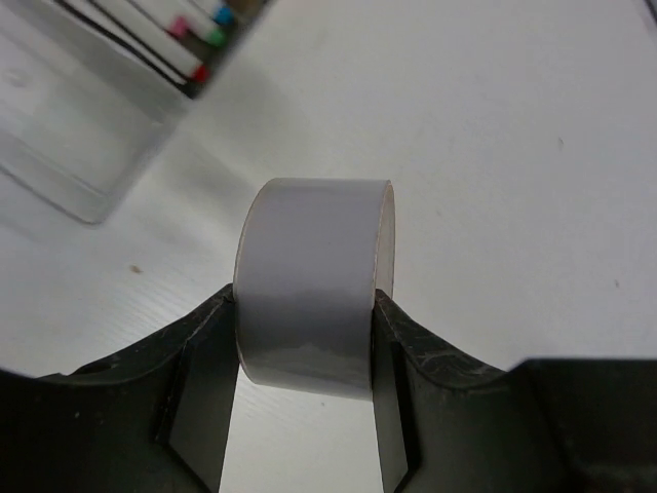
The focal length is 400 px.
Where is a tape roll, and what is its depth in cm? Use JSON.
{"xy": [315, 254], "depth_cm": 12.3}
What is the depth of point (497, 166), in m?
0.380
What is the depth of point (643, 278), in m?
0.512
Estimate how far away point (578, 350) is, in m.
0.480
